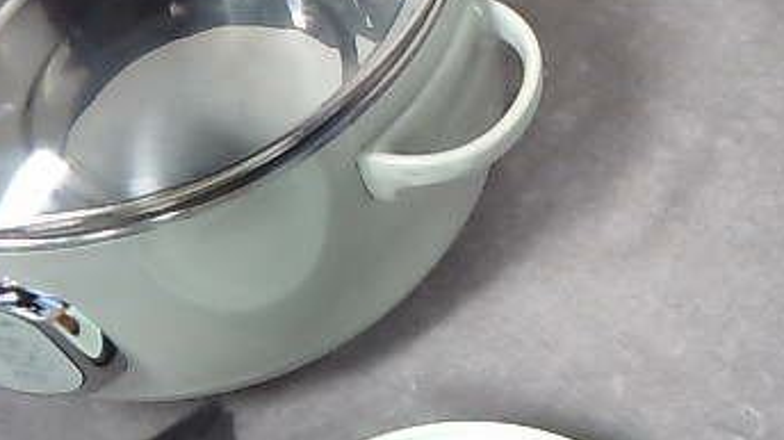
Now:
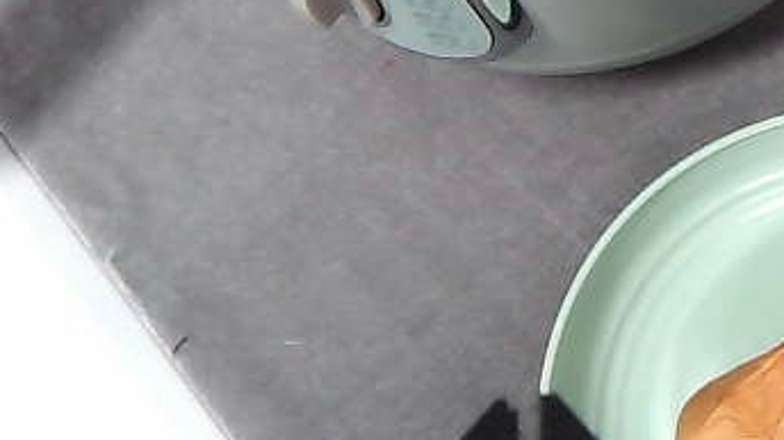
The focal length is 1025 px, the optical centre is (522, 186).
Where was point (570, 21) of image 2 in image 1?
[169, 354]
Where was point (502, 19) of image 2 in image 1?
[93, 355]
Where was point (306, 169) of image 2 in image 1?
out of view
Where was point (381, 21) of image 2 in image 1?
out of view
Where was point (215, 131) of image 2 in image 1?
out of view
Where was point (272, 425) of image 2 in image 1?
out of view
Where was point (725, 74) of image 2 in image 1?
[327, 392]
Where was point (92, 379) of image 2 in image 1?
out of view
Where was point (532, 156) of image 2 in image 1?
out of view
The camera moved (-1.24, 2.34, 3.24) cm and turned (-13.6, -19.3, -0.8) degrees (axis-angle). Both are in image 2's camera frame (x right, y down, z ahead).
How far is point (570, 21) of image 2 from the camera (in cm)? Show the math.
In image 1: (169, 354)
Lens distortion: small
Corrected for the turn = (169, 354) rotated by (13.6, 19.3, 0.8) degrees = (530, 102)
Disparity in y = 102 - 21 = 81 px
Pixels from centre = 102 - 186 = -84 px
Depth = (focal length * move down - pixels from centre * move ahead) / disparity = (1025 * 2.34 - (-84) * 3.24) / 81 = (2398.5 - (-272.16)) / 81 = 2670.66 / 81 = 33.0 cm
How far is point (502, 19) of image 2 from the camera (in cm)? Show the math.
In image 1: (93, 355)
Lens distortion: small
Corrected for the turn = (93, 355) rotated by (13.6, 19.3, 0.8) degrees = (464, 101)
Disparity in y = 101 - 19 = 82 px
Pixels from centre = 101 - 186 = -85 px
Depth = (focal length * move down - pixels from centre * move ahead) / disparity = (1025 * 2.34 - (-85) * 3.24) / 82 = (2398.5 - (-275.4)) / 82 = 2673.9 / 82 = 32.6 cm
